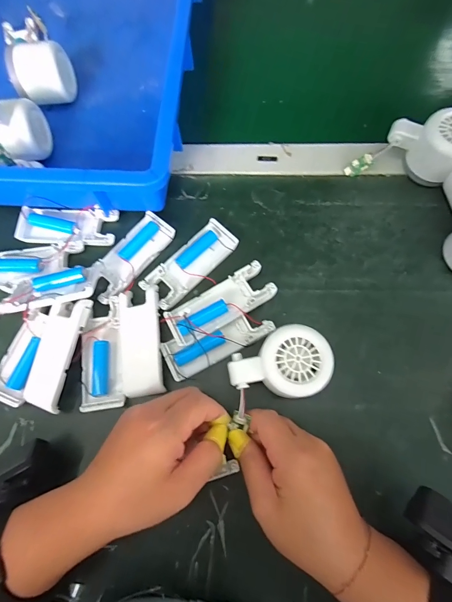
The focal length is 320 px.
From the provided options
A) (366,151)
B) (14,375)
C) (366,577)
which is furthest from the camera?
(366,151)

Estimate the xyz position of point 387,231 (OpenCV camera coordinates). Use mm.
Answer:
(175, -75, 348)

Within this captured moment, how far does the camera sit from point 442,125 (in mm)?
318

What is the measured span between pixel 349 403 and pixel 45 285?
1.002ft

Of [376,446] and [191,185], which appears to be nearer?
[376,446]

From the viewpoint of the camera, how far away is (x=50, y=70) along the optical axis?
35.1 centimetres

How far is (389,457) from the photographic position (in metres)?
0.283

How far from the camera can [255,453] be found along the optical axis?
254mm

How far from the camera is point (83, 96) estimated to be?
395 millimetres

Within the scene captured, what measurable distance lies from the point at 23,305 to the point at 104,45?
1.190 feet

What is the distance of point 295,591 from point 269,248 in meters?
0.301

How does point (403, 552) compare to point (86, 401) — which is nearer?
point (403, 552)

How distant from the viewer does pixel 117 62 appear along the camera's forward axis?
0.412 metres

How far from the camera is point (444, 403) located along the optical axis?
11.61 inches

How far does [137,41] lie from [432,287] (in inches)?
18.73

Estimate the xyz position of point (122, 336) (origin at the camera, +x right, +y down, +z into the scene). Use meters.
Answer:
(-0.101, 0.035, 0.314)

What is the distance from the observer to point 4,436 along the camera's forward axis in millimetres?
296

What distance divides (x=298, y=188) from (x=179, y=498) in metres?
0.322

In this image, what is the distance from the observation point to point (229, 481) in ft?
0.915

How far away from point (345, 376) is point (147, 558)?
0.758 feet

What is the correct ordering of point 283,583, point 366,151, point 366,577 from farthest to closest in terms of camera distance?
point 366,151, point 283,583, point 366,577

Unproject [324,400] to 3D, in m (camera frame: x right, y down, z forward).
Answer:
(0.092, 0.094, 0.303)

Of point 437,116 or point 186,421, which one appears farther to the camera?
point 437,116
